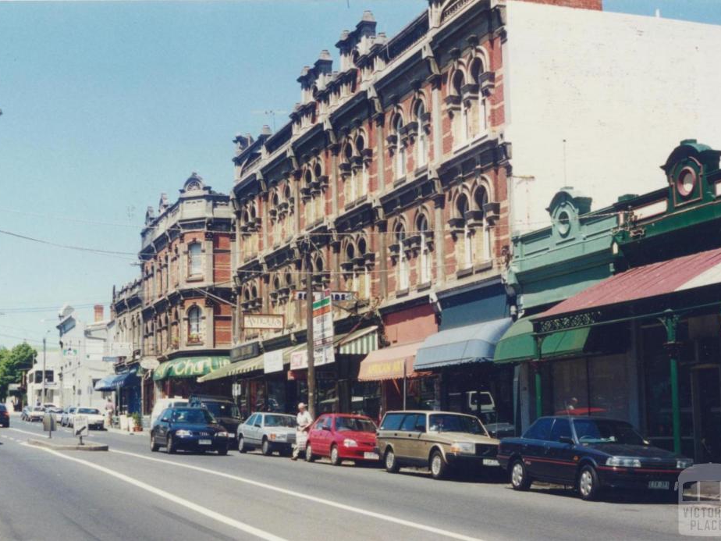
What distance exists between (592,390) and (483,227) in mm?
6491

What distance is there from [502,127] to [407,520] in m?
17.1

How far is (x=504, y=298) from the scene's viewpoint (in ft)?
96.3

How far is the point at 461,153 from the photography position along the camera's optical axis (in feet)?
102

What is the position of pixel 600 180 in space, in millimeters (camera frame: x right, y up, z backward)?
(6969, 2606, -30241)

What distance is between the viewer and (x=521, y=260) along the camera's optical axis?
28.2 meters

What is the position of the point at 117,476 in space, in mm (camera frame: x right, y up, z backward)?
(-4991, -4230, -21280)

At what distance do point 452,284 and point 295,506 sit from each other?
1644cm

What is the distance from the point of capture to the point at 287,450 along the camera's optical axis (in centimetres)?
3470

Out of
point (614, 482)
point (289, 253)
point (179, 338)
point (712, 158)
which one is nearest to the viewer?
point (614, 482)

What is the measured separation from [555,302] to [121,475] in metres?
11.8

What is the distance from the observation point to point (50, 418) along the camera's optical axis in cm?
3998

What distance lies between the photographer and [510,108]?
96.4ft

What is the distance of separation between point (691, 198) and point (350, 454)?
1141 centimetres

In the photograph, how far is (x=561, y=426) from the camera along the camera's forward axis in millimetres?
19225

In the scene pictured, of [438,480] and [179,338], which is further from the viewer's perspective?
[179,338]

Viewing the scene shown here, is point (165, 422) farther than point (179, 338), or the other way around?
point (179, 338)

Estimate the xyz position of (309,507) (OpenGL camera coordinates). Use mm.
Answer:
(-780, -3622, -15852)

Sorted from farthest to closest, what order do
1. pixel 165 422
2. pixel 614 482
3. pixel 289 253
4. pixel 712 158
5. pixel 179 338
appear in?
pixel 179 338 → pixel 289 253 → pixel 165 422 → pixel 712 158 → pixel 614 482

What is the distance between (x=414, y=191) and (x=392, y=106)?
12.6 feet

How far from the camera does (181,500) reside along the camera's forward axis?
1657cm

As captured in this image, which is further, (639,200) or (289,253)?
(289,253)

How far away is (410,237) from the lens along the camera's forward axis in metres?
34.8
